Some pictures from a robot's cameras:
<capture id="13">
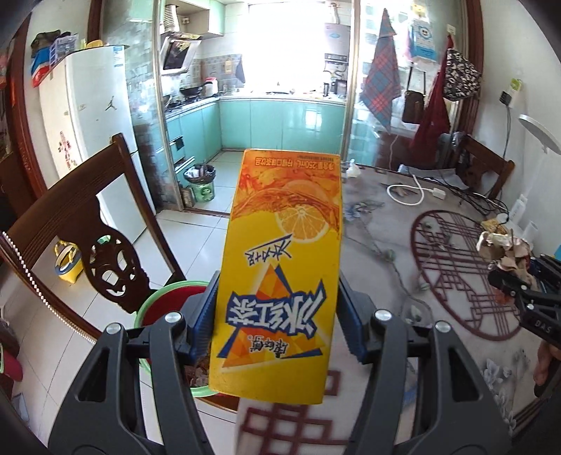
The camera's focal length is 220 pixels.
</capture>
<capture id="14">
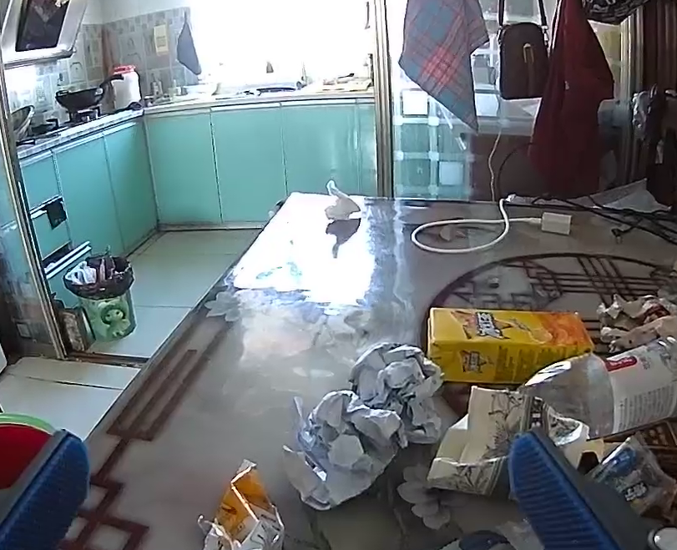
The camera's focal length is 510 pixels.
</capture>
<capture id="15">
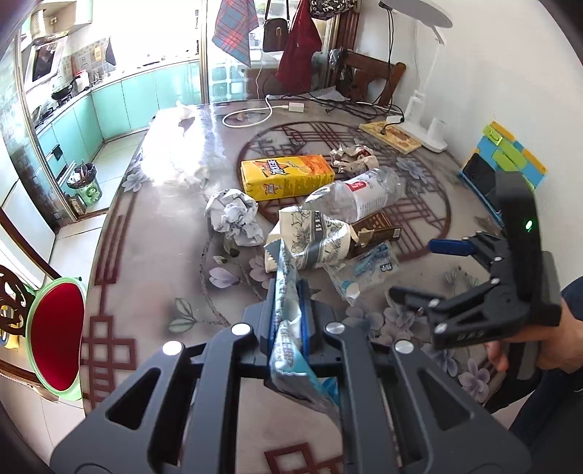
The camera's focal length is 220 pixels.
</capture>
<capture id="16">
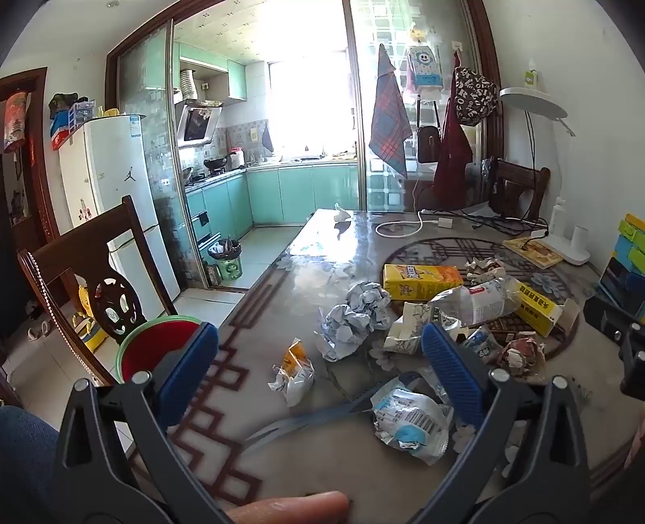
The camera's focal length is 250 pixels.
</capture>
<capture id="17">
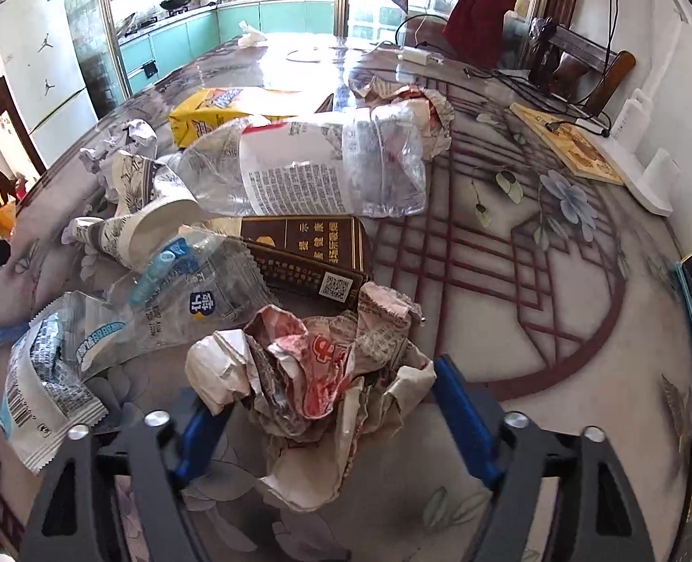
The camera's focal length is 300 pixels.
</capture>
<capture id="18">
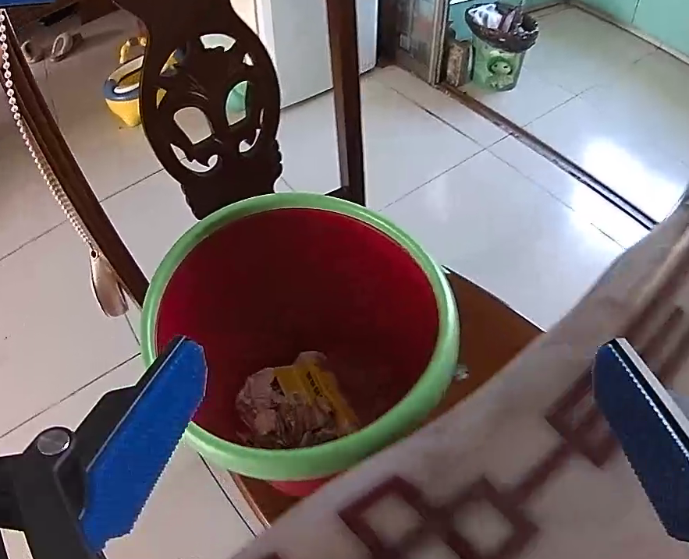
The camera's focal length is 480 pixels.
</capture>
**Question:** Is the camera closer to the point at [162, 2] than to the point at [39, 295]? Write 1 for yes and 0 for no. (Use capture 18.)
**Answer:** 1

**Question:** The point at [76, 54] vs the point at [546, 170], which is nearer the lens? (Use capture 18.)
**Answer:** The point at [546, 170]

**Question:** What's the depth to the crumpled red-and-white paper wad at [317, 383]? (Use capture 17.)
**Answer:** 0.09 meters

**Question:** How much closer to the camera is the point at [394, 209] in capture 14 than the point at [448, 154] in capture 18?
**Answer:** 0.66 meters

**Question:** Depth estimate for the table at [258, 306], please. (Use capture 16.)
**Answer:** 0.40 meters

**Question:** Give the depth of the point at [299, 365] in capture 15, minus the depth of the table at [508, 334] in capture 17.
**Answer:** -0.08 meters

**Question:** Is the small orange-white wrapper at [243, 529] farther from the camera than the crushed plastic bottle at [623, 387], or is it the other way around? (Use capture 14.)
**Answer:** The crushed plastic bottle

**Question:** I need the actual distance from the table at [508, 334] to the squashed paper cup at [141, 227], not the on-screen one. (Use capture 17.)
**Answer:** 0.19 meters

